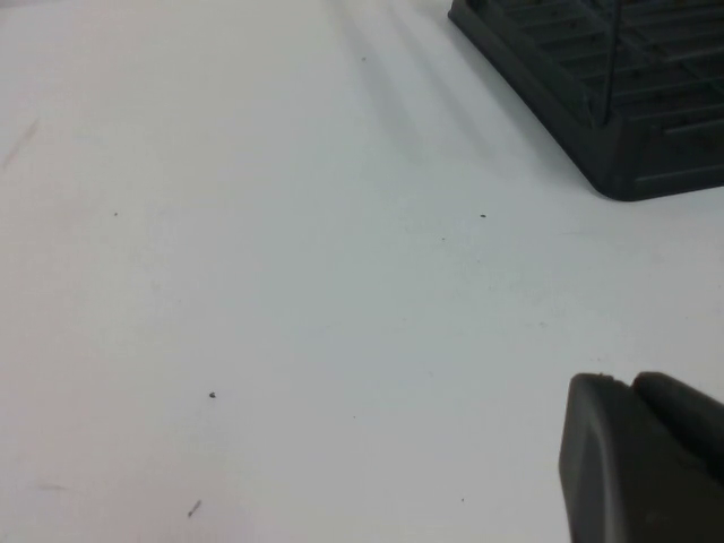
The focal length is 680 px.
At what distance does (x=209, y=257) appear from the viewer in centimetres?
39.1

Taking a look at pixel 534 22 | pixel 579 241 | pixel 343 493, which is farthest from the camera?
pixel 534 22

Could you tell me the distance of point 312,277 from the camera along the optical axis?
1.202ft

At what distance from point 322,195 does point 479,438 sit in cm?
20.1

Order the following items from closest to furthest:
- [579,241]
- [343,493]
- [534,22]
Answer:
[343,493]
[579,241]
[534,22]

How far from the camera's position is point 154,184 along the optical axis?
18.10 inches

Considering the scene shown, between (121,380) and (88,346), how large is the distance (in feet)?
0.11

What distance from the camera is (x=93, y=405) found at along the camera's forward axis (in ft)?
1.03

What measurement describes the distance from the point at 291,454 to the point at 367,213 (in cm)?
17.0

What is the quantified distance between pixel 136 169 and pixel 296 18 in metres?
0.26

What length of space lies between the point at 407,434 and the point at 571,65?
28.7cm

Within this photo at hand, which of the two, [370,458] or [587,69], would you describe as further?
[587,69]

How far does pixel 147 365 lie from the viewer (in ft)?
1.08

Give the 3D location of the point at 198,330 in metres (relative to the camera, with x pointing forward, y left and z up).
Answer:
(0.345, 0.079, -0.025)

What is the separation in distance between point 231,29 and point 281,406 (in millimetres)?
461

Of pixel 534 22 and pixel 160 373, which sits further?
pixel 534 22

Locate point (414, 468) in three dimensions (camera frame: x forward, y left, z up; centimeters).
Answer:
(27.0, -2.4, -7.4)

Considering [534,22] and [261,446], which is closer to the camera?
[261,446]

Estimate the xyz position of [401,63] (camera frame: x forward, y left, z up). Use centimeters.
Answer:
(55.7, -3.7, 17.6)

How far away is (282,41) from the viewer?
0.62 meters

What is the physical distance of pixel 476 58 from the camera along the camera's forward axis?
21.58 inches

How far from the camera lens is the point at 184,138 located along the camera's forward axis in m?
0.50

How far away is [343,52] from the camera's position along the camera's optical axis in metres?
0.59
